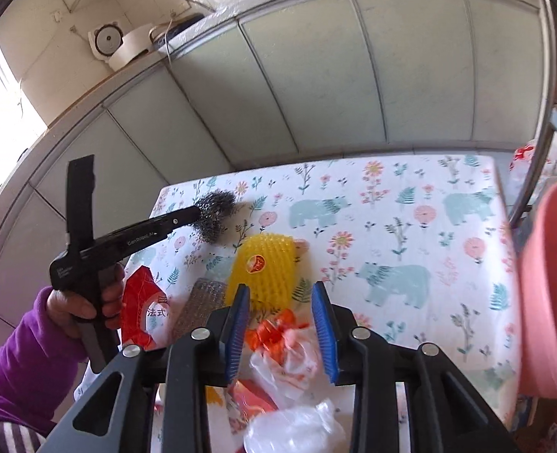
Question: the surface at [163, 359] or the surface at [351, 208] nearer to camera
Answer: The surface at [163, 359].

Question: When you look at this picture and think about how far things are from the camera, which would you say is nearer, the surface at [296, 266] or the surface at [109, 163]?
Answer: The surface at [296, 266].

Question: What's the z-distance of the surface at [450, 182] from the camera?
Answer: 197 mm.

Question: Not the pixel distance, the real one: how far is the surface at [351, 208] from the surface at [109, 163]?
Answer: 748 mm.

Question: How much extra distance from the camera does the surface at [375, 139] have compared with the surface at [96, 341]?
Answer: 722 mm.

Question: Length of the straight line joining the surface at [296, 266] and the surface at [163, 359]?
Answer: 169 mm.

